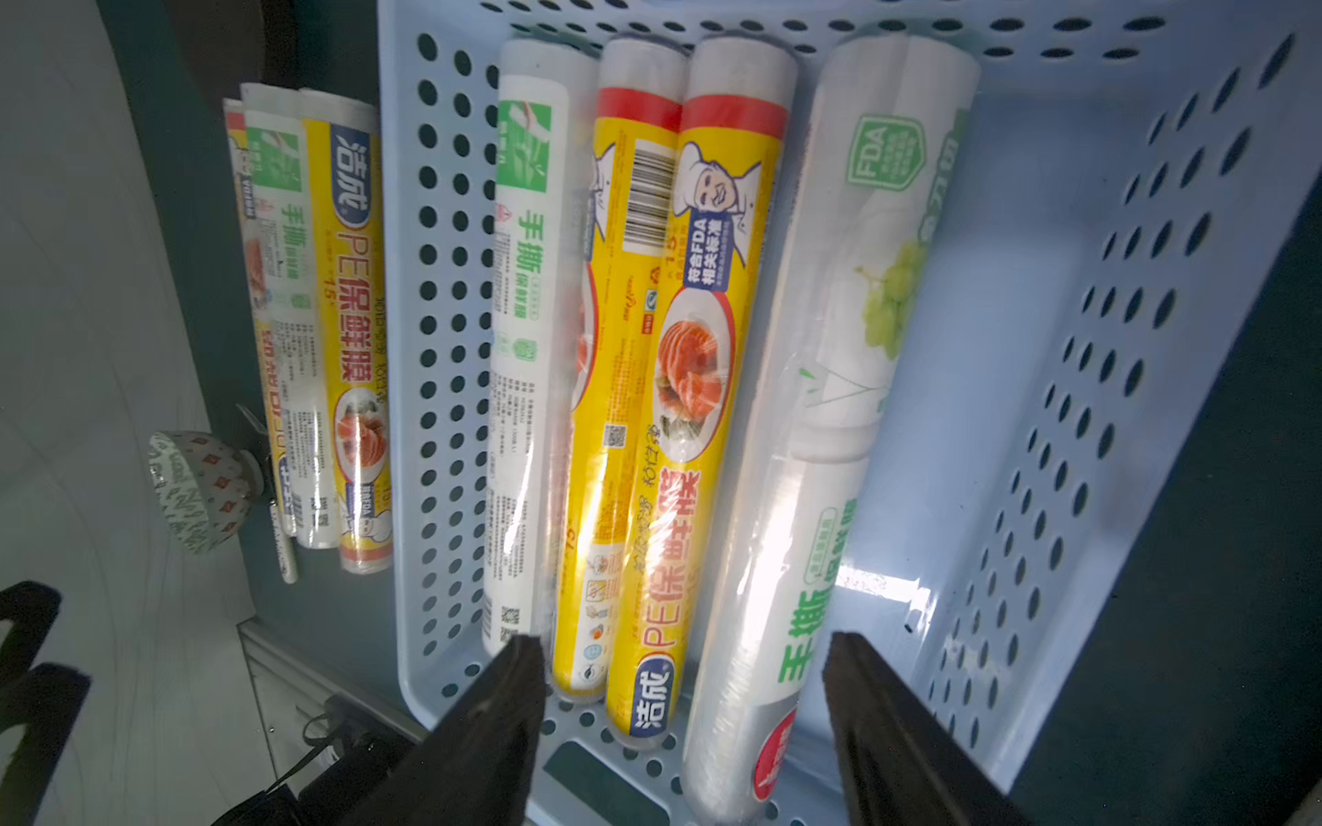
Actual length of the plastic wrap at (741, 73), please.
[a] 11.4 inches
[b] 19.9 inches
[a] 11.4 inches
Is the plastic wrap at (741, 73) small enough across to fit a 2 inches opening?
[a] Yes
[b] No
[a] Yes
Checking: how far is the plastic wrap at (741, 73) from my camera right now?
[a] 12.6 inches
[b] 6.0 inches
[b] 6.0 inches
From where this photo was taken, how far away is the long white roll at (897, 84)?
[a] 5.2 inches
[b] 3.1 inches
[a] 5.2 inches
